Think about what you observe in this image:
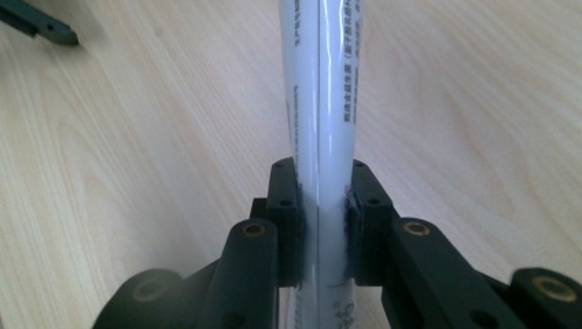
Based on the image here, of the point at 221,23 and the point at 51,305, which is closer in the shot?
the point at 51,305

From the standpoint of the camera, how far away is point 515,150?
0.483 feet

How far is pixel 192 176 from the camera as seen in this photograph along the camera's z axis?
6.43 inches

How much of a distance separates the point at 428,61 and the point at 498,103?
0.042 metres

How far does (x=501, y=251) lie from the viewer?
0.137 metres

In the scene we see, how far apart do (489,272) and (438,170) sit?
0.051 meters

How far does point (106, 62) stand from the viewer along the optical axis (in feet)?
0.627

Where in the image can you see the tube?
(320, 103)

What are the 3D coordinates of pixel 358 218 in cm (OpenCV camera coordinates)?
(1.7, 1.4, 7.6)

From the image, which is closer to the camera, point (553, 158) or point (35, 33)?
point (553, 158)

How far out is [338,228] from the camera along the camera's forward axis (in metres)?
0.082

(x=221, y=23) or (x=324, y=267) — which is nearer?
(x=324, y=267)

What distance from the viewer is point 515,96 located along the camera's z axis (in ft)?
0.504

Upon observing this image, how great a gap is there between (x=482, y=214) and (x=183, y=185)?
152 mm

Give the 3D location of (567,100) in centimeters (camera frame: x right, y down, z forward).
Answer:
(14.0, -3.2, 15.0)

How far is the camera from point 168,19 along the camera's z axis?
0.636 feet

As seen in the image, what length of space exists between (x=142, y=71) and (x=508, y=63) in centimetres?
21.2

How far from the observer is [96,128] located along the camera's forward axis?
179 mm
